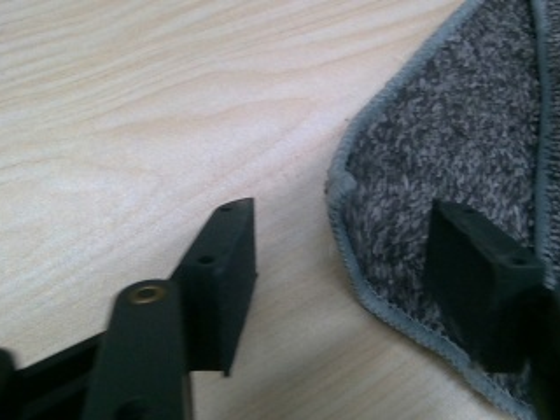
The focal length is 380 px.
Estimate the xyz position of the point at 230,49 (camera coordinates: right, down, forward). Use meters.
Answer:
(-0.018, -0.060, 0.144)

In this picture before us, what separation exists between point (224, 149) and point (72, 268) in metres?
0.057

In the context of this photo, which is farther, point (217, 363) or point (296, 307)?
point (296, 307)

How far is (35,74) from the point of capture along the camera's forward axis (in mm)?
140

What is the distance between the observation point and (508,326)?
67 millimetres

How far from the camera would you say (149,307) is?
0.215 feet

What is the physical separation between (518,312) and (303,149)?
0.267 feet

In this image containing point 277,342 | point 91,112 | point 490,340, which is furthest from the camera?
point 91,112

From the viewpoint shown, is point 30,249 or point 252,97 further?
point 252,97

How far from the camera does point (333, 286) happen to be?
11.0 cm

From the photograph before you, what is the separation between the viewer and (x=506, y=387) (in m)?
0.082

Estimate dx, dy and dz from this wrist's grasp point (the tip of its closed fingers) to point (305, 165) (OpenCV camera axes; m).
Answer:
(-0.010, -0.022, 0.013)

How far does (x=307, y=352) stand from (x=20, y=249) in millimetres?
88

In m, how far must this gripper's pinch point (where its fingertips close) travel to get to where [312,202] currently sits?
0.015

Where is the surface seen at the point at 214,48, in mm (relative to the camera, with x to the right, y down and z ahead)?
(-24, -61, 144)

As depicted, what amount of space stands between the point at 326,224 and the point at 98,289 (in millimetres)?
68

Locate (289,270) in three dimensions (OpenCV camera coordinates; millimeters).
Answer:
(3, 18, 113)

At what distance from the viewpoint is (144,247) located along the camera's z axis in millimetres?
116

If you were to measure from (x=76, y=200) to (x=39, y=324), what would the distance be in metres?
0.037

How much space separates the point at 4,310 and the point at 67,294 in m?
0.016

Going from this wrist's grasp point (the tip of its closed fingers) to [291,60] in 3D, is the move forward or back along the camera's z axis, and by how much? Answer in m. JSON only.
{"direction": "forward", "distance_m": 0.030}

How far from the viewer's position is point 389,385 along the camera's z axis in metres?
0.100

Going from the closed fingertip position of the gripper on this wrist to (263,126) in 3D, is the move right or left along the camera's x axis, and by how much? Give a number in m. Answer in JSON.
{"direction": "left", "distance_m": 0.024}

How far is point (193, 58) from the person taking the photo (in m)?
0.142

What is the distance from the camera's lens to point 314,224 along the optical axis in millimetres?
118

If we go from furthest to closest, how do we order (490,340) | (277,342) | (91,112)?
(91,112), (277,342), (490,340)
